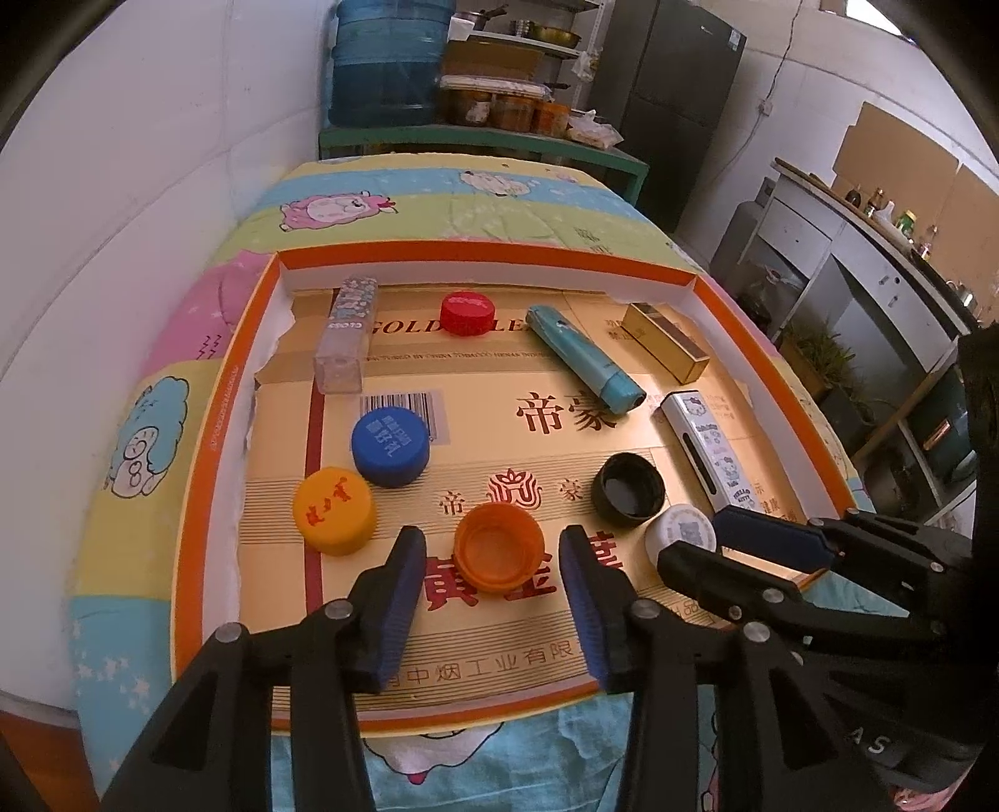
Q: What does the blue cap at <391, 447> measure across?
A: approximately 1.2 in
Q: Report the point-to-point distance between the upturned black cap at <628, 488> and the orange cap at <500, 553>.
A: approximately 2.4 in
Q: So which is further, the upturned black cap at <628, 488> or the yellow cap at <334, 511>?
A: the upturned black cap
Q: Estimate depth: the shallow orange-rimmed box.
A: approximately 4.6 in
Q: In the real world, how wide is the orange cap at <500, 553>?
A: approximately 1.2 in
